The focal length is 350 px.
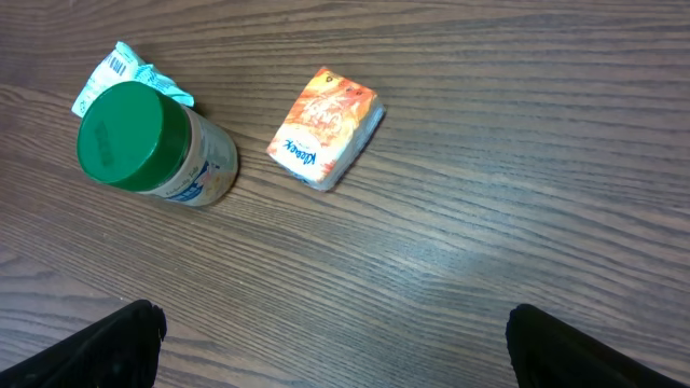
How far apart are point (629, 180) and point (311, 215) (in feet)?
0.655

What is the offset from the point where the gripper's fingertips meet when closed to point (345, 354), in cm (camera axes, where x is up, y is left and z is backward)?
(-7.1, -0.3, -13.3)

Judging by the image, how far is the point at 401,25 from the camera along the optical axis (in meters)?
0.268

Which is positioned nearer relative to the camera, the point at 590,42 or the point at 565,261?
the point at 565,261

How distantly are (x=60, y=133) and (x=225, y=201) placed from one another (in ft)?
0.697

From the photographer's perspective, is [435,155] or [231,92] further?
[231,92]

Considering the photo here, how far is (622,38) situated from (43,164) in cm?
49.7

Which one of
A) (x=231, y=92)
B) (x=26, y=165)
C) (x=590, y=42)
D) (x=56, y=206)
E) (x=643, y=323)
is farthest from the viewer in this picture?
(x=26, y=165)

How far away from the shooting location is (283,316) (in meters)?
0.245

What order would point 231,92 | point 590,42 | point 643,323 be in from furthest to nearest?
point 231,92 → point 590,42 → point 643,323

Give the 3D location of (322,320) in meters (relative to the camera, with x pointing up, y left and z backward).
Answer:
(-0.087, 0.013, -0.236)

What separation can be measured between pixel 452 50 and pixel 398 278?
0.548 ft

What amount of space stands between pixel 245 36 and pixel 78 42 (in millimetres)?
208

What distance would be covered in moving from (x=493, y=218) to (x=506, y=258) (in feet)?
0.084

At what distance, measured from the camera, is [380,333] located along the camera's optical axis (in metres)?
0.224

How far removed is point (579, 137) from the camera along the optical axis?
217 millimetres

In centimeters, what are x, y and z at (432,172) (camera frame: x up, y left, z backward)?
(1.3, -6.2, -23.7)

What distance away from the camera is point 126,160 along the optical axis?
204 millimetres

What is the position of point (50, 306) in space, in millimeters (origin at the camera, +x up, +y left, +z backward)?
(-100, 256, -304)

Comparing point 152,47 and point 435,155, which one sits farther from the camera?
point 152,47

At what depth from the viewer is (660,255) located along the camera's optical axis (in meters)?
0.192

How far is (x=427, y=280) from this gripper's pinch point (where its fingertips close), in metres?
0.141

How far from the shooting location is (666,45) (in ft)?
0.704

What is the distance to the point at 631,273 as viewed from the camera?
0.637 ft

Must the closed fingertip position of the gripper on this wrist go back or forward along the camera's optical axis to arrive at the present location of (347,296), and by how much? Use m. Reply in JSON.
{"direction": "forward", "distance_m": 0.140}

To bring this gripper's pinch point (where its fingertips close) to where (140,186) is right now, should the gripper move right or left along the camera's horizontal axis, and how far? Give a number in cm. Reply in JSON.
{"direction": "left", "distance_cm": 12.3}

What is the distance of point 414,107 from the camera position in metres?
0.251
